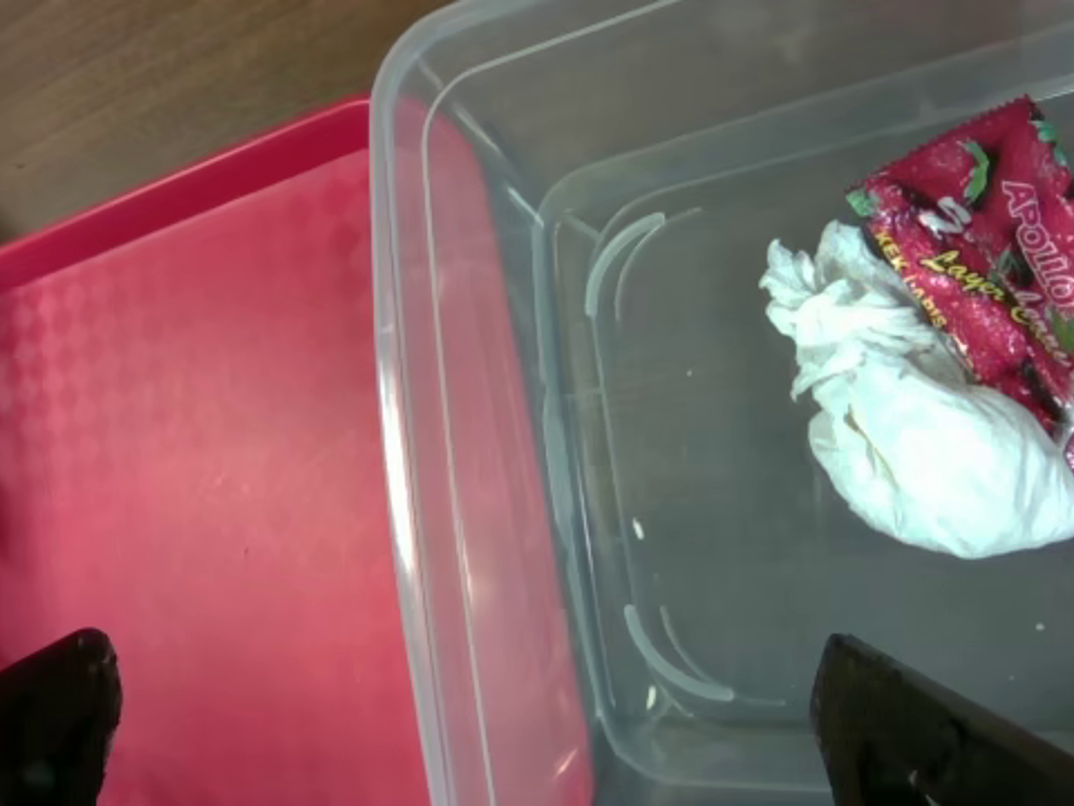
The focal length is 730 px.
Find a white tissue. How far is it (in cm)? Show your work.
Pixel: (943, 460)
Opposite edges: (765, 274), (1023, 548)
Apparent size = √((1023 − 765)² + (548 − 274)²) = 376 px
Actual size ≈ 8.6 cm
Depth = focal length × actual size / apparent size = 730 × 8.6 / 376 = 16.7 cm
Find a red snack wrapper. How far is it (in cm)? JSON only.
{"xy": [992, 233], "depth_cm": 17.4}
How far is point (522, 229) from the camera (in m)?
0.222
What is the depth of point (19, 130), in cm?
35.3
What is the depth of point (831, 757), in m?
0.091
